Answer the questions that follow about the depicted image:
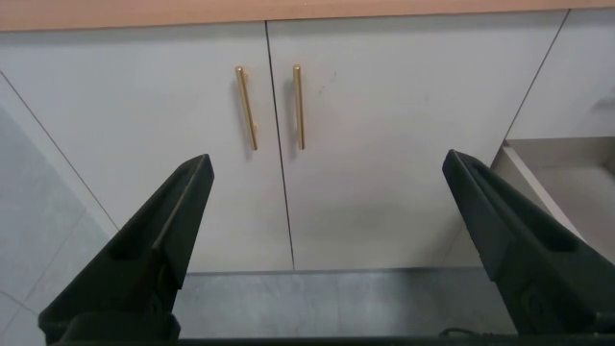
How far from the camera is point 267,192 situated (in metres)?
0.618

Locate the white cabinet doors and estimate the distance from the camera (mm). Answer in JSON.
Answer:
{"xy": [385, 173], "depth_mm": 589}

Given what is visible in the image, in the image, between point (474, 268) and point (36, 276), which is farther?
point (474, 268)

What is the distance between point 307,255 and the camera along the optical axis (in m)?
0.776

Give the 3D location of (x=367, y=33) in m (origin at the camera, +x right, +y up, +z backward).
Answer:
(0.083, 0.190, -0.407)

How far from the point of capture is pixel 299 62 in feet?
1.426

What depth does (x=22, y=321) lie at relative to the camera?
516mm

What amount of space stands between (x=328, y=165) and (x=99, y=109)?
0.386 meters

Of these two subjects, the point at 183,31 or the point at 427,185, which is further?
the point at 427,185

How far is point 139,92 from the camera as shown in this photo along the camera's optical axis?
0.462m

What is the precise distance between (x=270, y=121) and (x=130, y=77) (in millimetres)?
213

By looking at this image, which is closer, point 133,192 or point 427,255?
point 133,192

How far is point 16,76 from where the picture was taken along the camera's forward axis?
442 millimetres

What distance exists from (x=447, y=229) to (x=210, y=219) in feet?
1.767

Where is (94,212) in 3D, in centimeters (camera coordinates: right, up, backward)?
(-44.5, -7.6, -64.8)

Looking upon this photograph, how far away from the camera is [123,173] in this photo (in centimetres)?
57.3

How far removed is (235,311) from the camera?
2.792 feet

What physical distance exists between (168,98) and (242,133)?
12.3cm
